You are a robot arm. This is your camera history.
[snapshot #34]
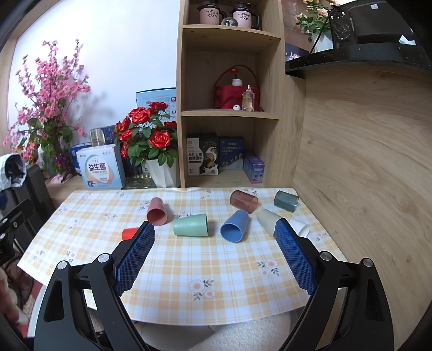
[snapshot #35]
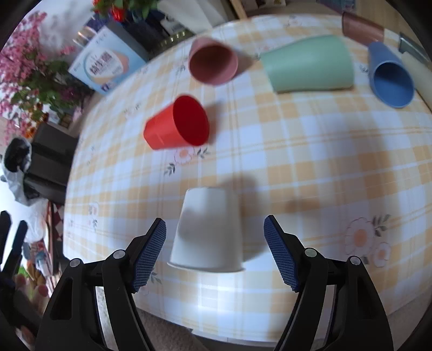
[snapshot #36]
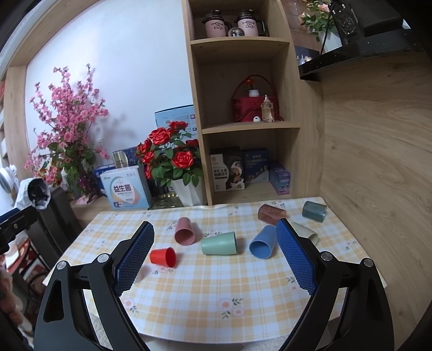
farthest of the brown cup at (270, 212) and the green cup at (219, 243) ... the brown cup
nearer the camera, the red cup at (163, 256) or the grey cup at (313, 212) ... the red cup
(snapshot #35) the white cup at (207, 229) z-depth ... 4.8 in
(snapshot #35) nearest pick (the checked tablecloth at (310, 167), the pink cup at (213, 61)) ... the checked tablecloth
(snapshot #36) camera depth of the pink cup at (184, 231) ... 23.0 in
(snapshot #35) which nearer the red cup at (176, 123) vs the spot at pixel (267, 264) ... the spot at pixel (267, 264)
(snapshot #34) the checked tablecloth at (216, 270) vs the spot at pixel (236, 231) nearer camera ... the checked tablecloth at (216, 270)
